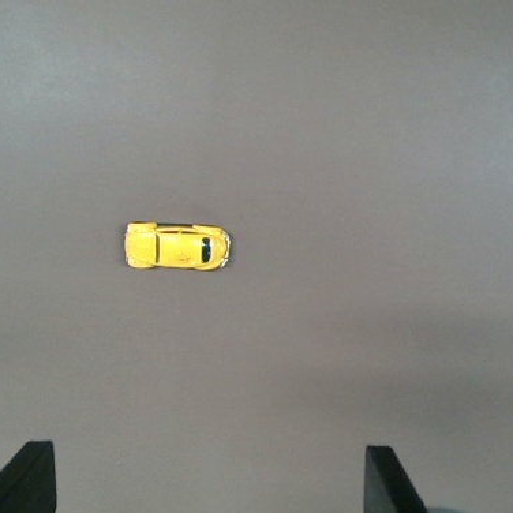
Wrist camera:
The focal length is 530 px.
Query: Is the gripper going to be short of the yellow beetle car even after moving 20 in in the direction it points?
Result: No.
Query: Left or right: which way must the jaws travel to line up with the yellow beetle car?
Result: Left.
Query: wrist view, how much up or down to line the jaws with the yellow beetle car (inches)?
Result: Up 1.4 in.
